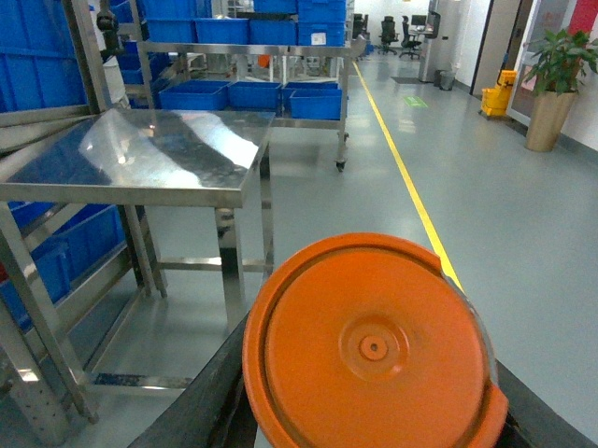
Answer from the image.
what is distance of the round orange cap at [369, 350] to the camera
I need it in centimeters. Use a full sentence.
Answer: The camera is separated from the round orange cap at [369, 350] by 6.7 centimeters.
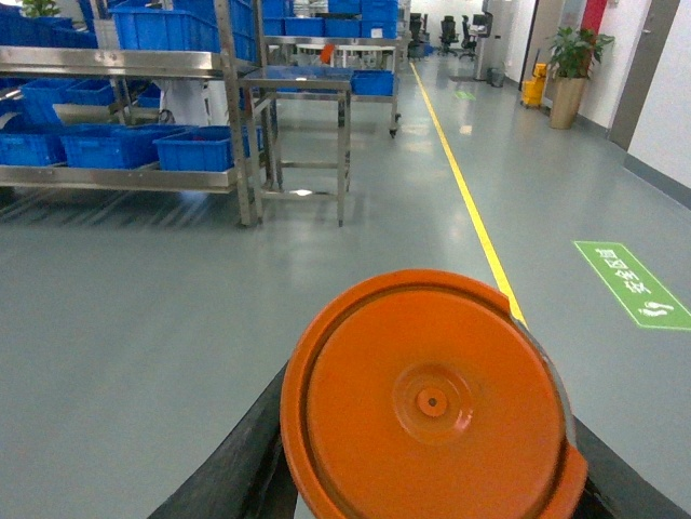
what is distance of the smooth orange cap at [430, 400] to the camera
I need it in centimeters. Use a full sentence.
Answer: The camera is separated from the smooth orange cap at [430, 400] by 6.8 centimeters.
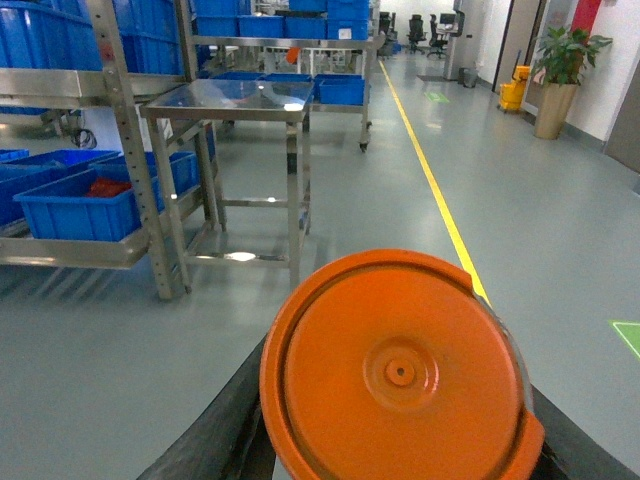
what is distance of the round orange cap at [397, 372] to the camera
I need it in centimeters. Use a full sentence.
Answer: The camera is separated from the round orange cap at [397, 372] by 6.8 centimeters.
